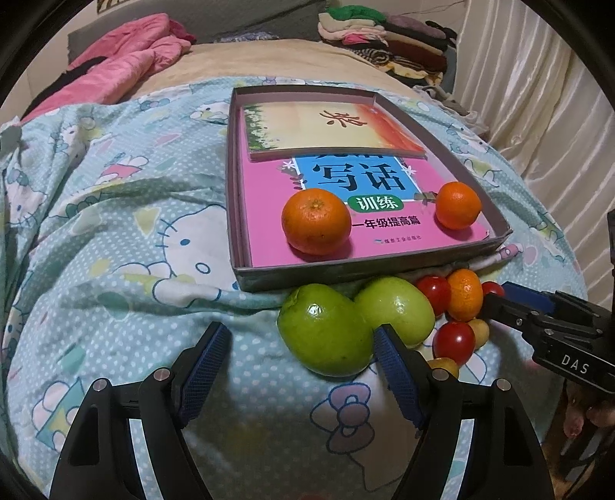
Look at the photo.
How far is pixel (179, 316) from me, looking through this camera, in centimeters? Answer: 11.1
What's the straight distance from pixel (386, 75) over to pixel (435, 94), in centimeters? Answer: 85.8
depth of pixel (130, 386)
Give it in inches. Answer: 2.4
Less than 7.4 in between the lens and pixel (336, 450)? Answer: yes
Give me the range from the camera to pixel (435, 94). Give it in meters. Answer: 1.053
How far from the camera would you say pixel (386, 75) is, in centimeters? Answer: 58.1
